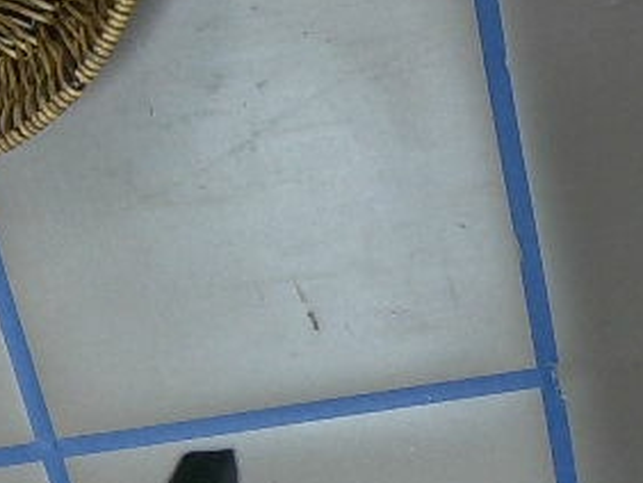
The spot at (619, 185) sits 43.6 cm from the camera.
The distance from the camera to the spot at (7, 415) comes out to 51.5 cm.
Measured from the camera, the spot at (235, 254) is 47.0 cm away.
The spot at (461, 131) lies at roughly 43.7 cm from the camera.
